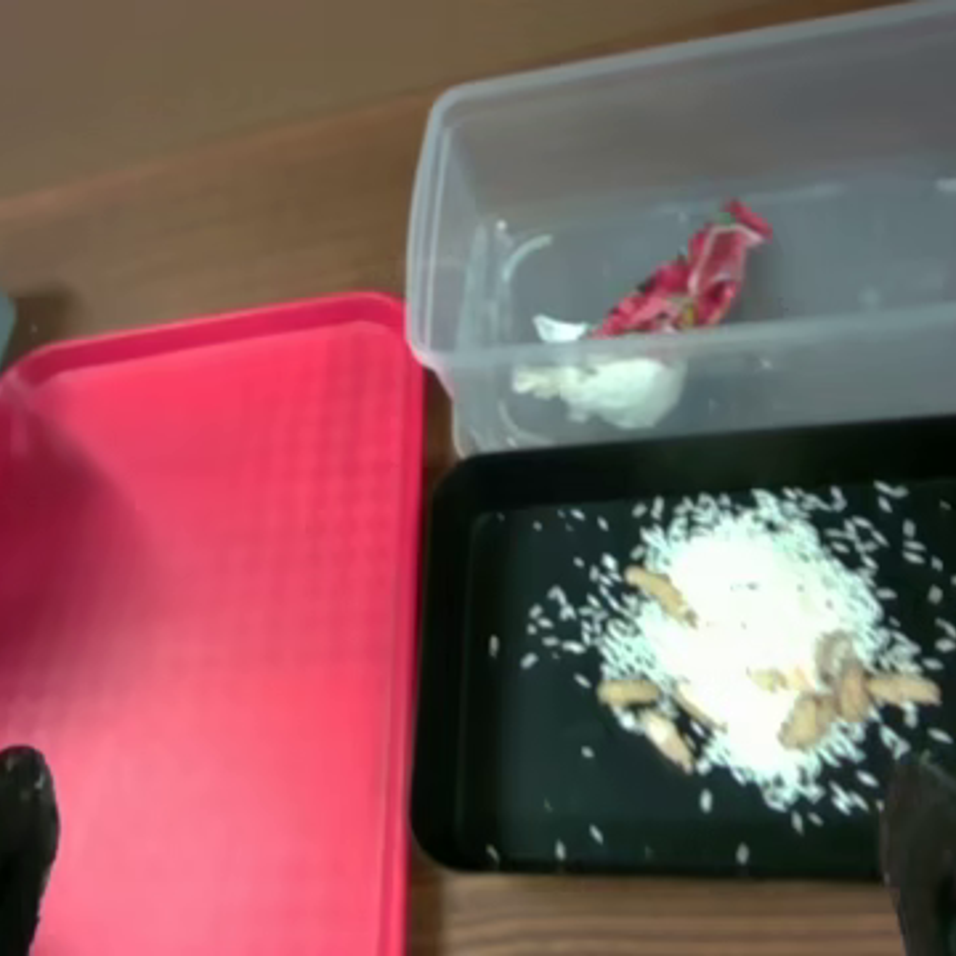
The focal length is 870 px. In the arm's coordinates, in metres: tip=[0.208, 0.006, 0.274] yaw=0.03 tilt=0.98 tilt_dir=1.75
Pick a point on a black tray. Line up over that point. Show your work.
Black tray: at (513, 797)
Going straight down, the gripper lands at: (623, 928)
Gap right in the picture ≈ -0.043 m
Gap up in the picture ≈ 0.050 m
Picture right, in the arm's axes = (cos(yaw), sin(yaw)) = (cos(0.03), sin(0.03)) = (1.000, 0.030)
Picture up, in the arm's axes = (-sin(yaw), cos(yaw)) = (-0.030, 1.000)
Move = gap right · picture right + gap up · picture up = -0.043 · (1.000, 0.030) + 0.050 · (-0.030, 1.000) = (-0.044, 0.049) m
Target = tip + move = (0.208, 0.006) + (-0.044, 0.049) = (0.164, 0.055) m
Distance to move = √((-0.044)² + 0.049²) = 0.066 m
Lined up before the move (within 0.02 m)? 0.066 ≥ 0.02, so no
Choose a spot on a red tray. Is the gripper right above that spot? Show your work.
Red tray: at (165, 614)
Going straight down, the gripper lands at: (623, 928)
Gap right in the picture ≈ -0.228 m
Gap up in the picture ≈ 0.148 m
Picture right, in the arm's axes = (cos(yaw), sin(yaw)) = (cos(0.03), sin(0.03)) = (1.000, 0.030)
Picture up, in the arm's axes = (-sin(yaw), cos(yaw)) = (-0.030, 1.000)
Move = gap right · picture right + gap up · picture up = -0.228 · (1.000, 0.030) + 0.148 · (-0.030, 1.000) = (-0.232, 0.141) m
Target = tip + move = (0.208, 0.006) + (-0.232, 0.141) = (-0.024, 0.147) m
Distance to move = √((-0.232)² + 0.141²) = 0.271 m
Lined up (within 0.02 m)? 0.271 ≥ 0.02, so no
